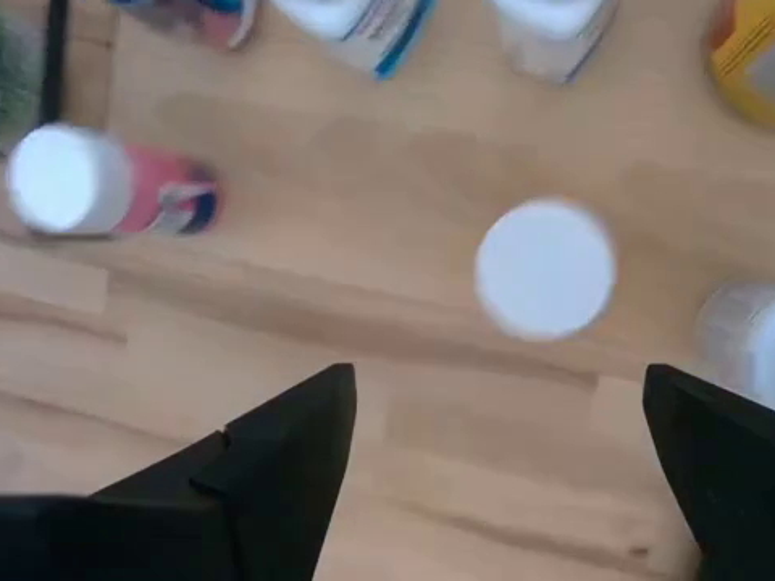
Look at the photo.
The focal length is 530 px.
- The white cap at (544, 268) relative to the end effector axis, up/down, as seen from the wrist camera? Answer in millimetres. Just the number. Use signs: + is down.
= -3
- What vertical correction in the tool frame aligns the tool tip with the pink-labelled bottle at (96, 186)? Answer in millimetres. Just the number. Positive means down.
= -26
- Check: the pink-labelled bottle at (96, 186) lies to the left of the end effector?
= Yes.
- How far should the hand move laterally to line up with the white cap at (544, 268)? Answer in millimetres. Just the number. Count left as positive.
= -19
- What forward distance along the approach axis separates the fingertips from the pink-labelled bottle at (96, 186)? Answer in millimetres. Just the number.
= 94
- What's the forward offset of the white cap at (544, 268) from the fingertips along the tool axis? Answer in millimetres. Just the number.
= 69
